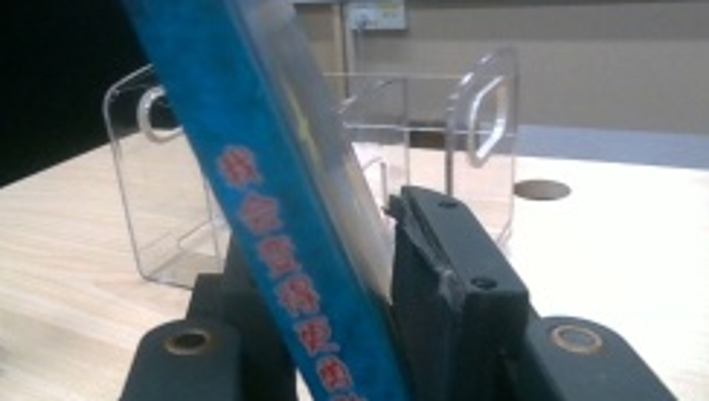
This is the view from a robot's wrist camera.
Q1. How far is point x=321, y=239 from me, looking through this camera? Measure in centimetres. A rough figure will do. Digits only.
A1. 7

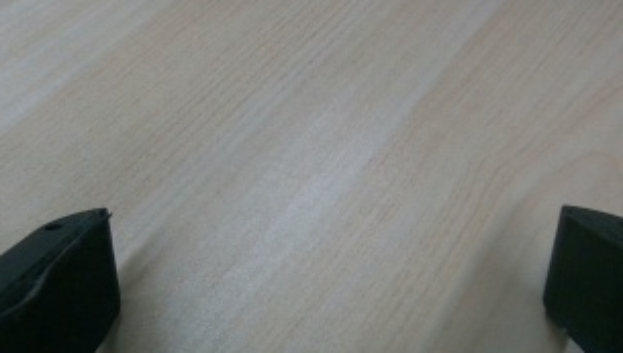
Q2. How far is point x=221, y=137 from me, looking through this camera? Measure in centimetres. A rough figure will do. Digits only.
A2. 12

